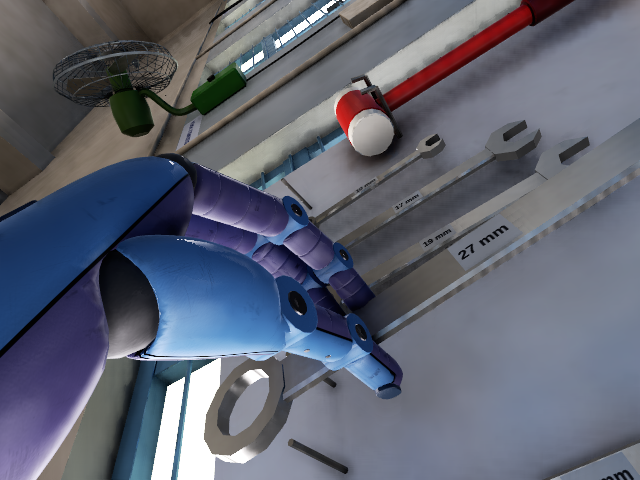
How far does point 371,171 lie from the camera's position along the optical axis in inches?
17.89

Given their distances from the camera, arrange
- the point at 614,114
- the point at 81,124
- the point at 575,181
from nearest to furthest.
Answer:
the point at 575,181, the point at 614,114, the point at 81,124

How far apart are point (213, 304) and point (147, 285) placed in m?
0.01

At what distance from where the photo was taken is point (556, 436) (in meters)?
0.20

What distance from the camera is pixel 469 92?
0.46 metres

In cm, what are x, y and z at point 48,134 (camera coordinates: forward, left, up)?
(489.0, 324.5, 126.1)

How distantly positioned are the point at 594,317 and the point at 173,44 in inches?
283.35

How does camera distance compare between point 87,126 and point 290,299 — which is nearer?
point 290,299

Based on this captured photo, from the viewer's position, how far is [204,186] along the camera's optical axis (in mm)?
136

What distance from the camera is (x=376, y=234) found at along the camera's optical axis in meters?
0.38

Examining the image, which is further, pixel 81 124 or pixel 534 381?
pixel 81 124

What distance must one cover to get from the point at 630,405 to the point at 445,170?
0.24 metres

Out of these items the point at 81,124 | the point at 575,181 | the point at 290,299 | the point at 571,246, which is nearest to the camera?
the point at 290,299

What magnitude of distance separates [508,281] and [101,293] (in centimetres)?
25.5

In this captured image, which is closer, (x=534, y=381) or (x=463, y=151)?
(x=534, y=381)

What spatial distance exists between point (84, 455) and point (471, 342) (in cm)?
70.0

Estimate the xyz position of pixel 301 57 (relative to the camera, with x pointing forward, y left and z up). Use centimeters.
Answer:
(158.2, 7.2, 70.6)

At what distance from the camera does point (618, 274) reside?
0.774 feet

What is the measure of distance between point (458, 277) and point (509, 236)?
0.03m

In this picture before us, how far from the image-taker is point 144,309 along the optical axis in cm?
8.2

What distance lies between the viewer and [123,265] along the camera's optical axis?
0.08m

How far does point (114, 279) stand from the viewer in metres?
0.08

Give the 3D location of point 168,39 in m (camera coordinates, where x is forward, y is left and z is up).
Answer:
(8.212, 3.041, 4.024)
